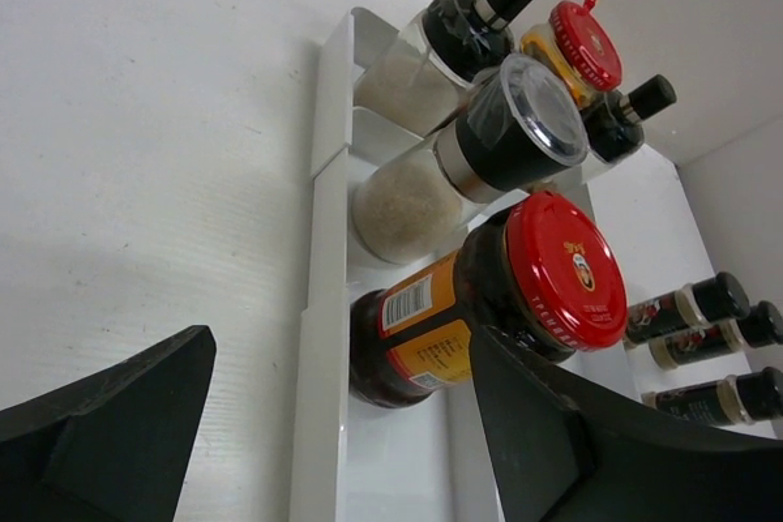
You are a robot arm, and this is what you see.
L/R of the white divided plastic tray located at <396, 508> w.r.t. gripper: right
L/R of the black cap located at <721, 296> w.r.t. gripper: right
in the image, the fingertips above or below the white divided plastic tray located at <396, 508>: above
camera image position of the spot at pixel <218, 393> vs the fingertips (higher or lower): lower
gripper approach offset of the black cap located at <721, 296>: 163mm
